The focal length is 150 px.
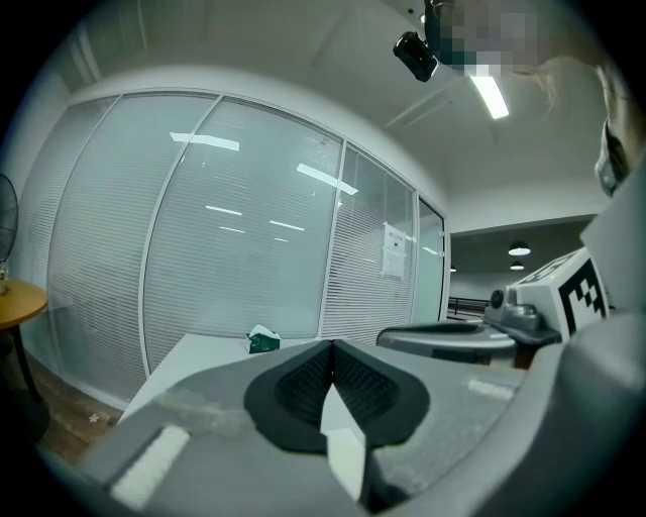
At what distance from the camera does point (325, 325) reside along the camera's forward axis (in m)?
0.955

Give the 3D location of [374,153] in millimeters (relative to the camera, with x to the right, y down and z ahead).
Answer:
(488, -1015, 1240)

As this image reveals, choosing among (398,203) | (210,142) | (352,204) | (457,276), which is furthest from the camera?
(457,276)

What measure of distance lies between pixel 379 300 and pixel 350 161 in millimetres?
1173

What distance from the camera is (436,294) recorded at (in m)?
1.683

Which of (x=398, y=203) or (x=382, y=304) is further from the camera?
(x=398, y=203)

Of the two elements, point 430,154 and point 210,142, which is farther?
point 430,154

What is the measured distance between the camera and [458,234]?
1732mm

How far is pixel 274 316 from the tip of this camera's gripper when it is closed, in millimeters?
814

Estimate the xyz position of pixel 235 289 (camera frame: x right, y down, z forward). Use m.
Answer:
(-0.466, 0.154, 0.736)

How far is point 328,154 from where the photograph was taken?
1.035m

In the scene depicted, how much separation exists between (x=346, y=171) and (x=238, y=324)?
4.229 ft

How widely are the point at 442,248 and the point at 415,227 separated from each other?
80.4 cm

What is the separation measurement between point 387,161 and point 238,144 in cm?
132.8

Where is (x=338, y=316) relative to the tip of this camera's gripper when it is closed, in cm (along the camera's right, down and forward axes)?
(9.4, 33.2, 89.3)

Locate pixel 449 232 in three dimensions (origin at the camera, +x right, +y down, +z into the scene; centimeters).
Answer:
(181.9, -39.9, 181.8)

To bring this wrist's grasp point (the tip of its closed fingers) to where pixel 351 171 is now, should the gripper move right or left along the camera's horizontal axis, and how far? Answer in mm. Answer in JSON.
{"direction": "right", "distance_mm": 219}

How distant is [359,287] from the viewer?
43.08 inches

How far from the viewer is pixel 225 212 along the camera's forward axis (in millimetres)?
722

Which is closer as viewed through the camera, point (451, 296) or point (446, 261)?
point (446, 261)

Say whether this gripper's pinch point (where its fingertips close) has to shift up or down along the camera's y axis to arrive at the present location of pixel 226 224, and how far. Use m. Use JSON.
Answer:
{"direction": "up", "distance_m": 0.244}

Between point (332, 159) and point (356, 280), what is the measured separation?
0.945 metres

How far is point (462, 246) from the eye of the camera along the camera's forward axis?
3386mm

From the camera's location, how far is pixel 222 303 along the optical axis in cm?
69.8

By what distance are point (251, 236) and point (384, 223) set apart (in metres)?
1.038

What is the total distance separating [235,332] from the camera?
0.717 meters

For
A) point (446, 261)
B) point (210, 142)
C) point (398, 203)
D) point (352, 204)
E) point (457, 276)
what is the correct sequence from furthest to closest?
point (457, 276), point (446, 261), point (398, 203), point (352, 204), point (210, 142)
